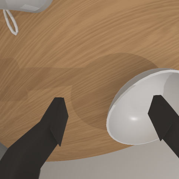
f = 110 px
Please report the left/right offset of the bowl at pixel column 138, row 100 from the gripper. 6.2 cm right
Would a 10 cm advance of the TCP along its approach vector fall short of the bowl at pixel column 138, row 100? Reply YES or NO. NO
